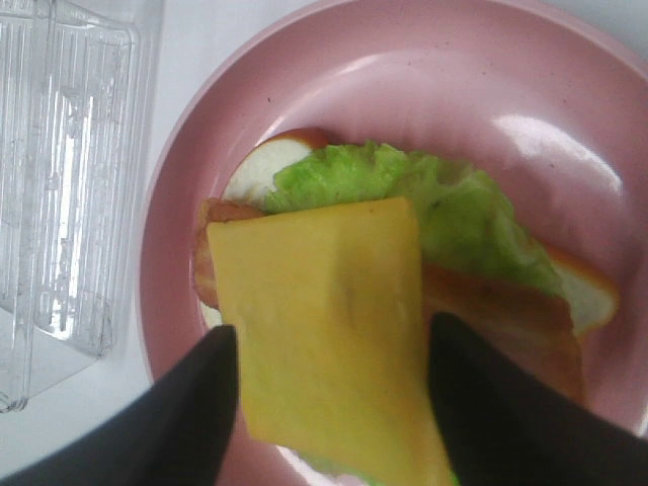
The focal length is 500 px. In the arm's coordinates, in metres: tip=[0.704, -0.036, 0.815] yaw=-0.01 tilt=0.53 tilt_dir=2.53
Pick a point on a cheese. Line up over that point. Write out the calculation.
Cheese: at (318, 286)
Where the gripper would land: (352, 336)
Gap right in the image ≈ -0.010 m
Gap up in the image ≈ 0.013 m
Image right, in the arm's axes = (cos(yaw), sin(yaw)) = (cos(-0.01), sin(-0.01)) = (1.000, -0.010)
Image up, in the arm's axes = (-sin(yaw), cos(yaw)) = (0.010, 1.000)
Move = gap right * image right + gap up * image up = -0.010 * (1.000, -0.010) + 0.013 * (0.010, 1.000) = (-0.010, 0.013) m
Goal = tip + move = (0.704, -0.036) + (-0.010, 0.013) = (0.694, -0.023) m
Distance to move = sqrt((-0.010)^2 + 0.013^2) = 0.016 m
Lined up before the move (within 0.02 m)? 0.016 < 0.02, so yes
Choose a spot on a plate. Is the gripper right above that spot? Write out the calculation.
Plate: at (513, 88)
Where the gripper would land: (352, 336)
Gap right in the image ≈ 0.035 m
Gap up in the image ≈ 0.069 m
Image right, in the arm's axes = (cos(yaw), sin(yaw)) = (cos(-0.01), sin(-0.01)) = (1.000, -0.010)
Image up, in the arm's axes = (-sin(yaw), cos(yaw)) = (0.010, 1.000)
Move = gap right * image right + gap up * image up = 0.035 * (1.000, -0.010) + 0.069 * (0.010, 1.000) = (0.036, 0.069) m
Goal = tip + move = (0.704, -0.036) + (0.036, 0.069) = (0.740, 0.033) m
Distance to move = sqrt(0.036^2 + 0.069^2) = 0.078 m
Lined up (within 0.02 m)? 0.078 >= 0.02, so no
